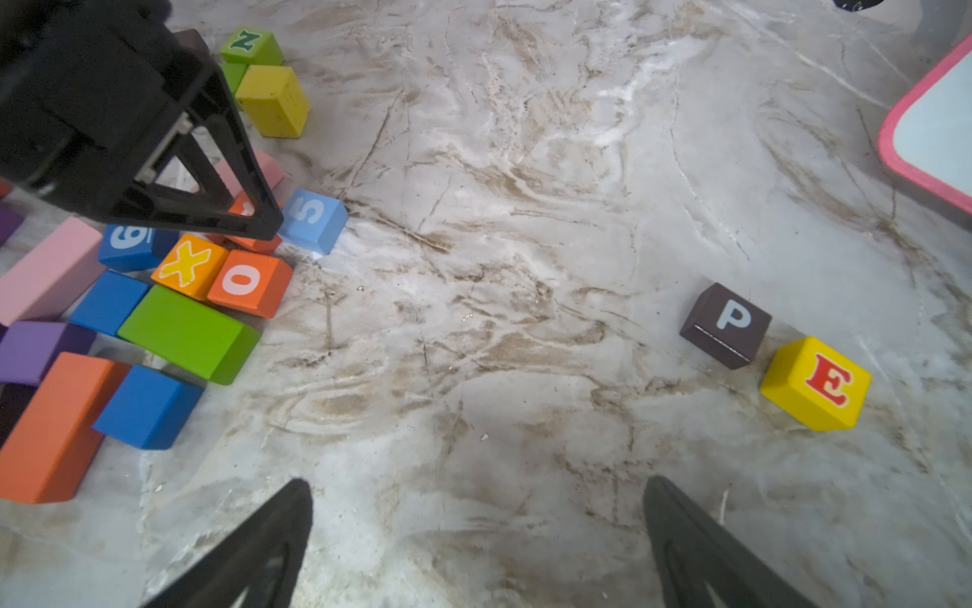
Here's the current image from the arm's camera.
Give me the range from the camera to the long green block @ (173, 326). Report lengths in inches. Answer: ~6.8 inches.
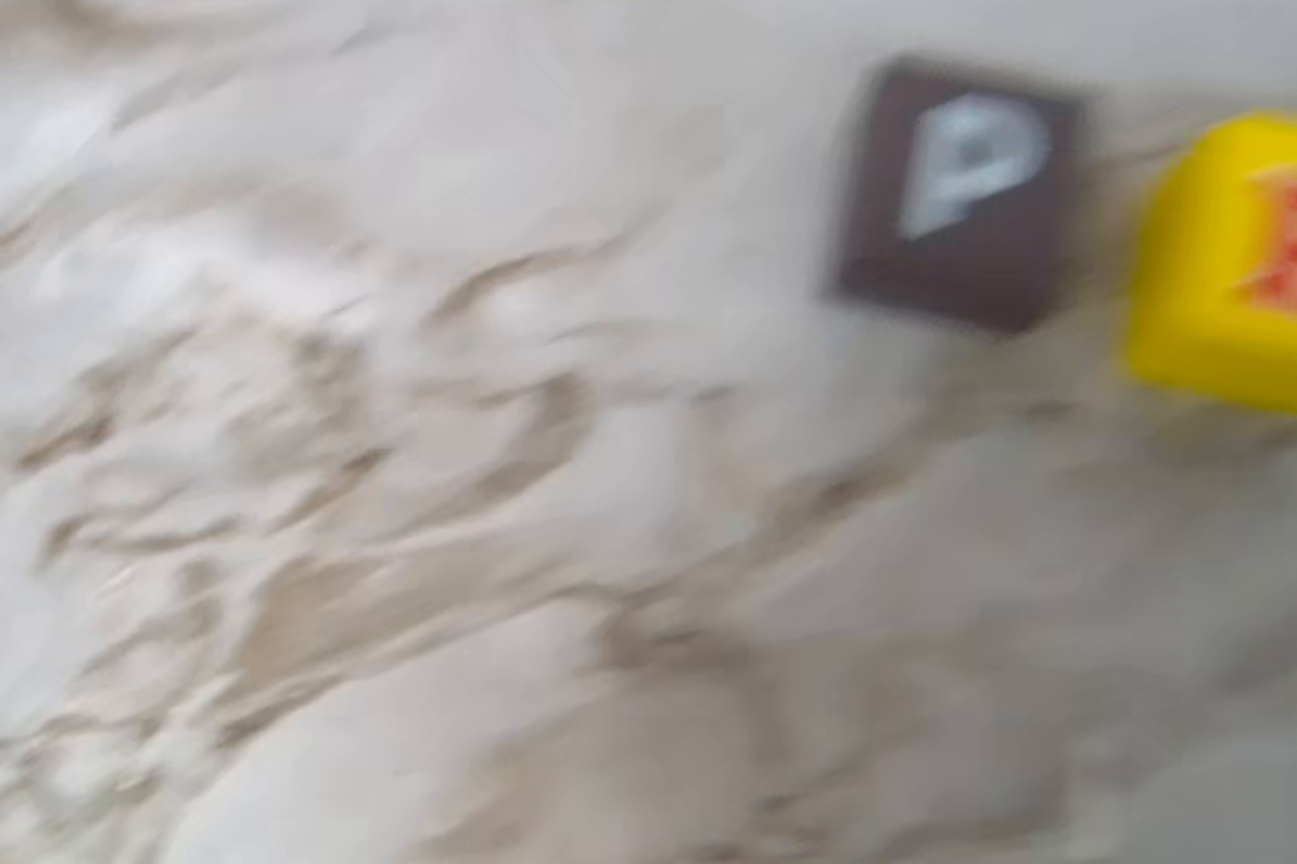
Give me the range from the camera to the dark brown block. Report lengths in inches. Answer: ~5.8 inches.
